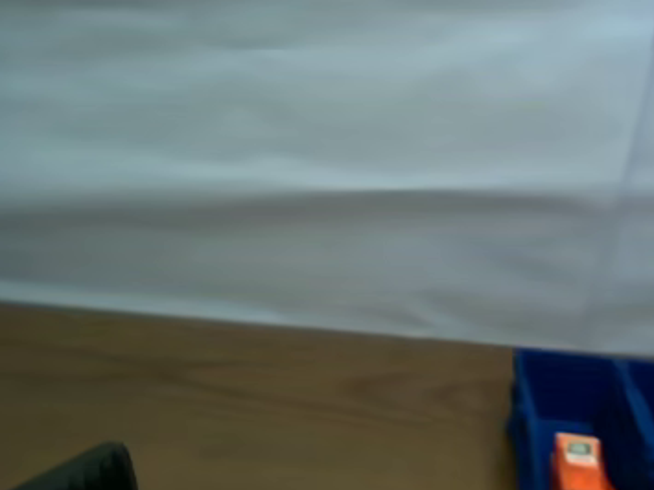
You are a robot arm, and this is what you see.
Checking: how far is point (470,319) from the white backdrop at pixel (295,98)? A straight line from point (470,319) to the white backdrop at pixel (295,98) would be 11.9 inches long.
which is deeper point (118,34) or point (260,297) In this photo, of point (118,34) and point (260,297), the more distant one is point (260,297).
In this picture, how far from the camera is the white backdrop at pixel (295,98)? The scene depth at the white backdrop at pixel (295,98) is 23.3 inches.
ok so point (642,262) and point (209,291), which one is further away from the camera in this shot Measured from the camera, the farther of point (642,262) and point (209,291) is point (209,291).
Tell me if point (207,319) is nearer to the camera than 50 inches. Yes.
I'd like the distance from the camera to point (413,253). The distance from the camera to point (413,253) is 24.9 inches.
